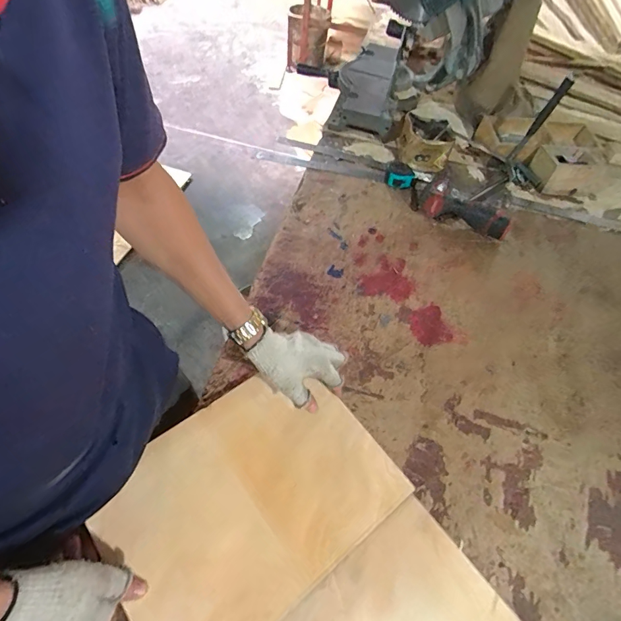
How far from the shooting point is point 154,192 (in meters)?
0.44

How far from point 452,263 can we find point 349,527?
1.696 feet

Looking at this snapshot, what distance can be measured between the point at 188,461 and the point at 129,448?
0.278 feet

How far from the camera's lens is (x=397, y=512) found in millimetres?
508

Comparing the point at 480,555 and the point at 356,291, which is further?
the point at 356,291

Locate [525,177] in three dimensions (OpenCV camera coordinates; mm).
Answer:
(489, -303, 917)

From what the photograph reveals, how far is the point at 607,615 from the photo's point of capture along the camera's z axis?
0.47 metres

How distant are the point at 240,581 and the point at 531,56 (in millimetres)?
1474

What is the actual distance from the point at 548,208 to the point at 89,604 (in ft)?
3.42

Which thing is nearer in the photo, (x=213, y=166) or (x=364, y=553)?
(x=364, y=553)

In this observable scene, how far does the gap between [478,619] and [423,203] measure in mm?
710

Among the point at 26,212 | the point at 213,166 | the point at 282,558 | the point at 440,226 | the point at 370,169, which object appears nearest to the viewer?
the point at 26,212

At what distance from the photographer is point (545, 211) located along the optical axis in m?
0.90

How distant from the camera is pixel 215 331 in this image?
1.51m

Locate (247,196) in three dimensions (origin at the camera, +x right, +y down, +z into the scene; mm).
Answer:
(-300, -543, 1920)

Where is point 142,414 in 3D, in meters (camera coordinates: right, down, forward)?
(-0.198, 0.123, 0.473)

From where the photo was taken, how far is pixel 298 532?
1.604ft

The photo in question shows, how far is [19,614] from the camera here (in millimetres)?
346

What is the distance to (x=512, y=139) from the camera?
38.18 inches

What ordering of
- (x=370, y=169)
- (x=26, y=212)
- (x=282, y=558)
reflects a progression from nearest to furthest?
(x=26, y=212) → (x=282, y=558) → (x=370, y=169)

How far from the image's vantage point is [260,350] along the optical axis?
0.51 metres

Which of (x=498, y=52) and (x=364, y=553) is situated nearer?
(x=364, y=553)

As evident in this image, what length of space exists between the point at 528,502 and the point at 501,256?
460 millimetres
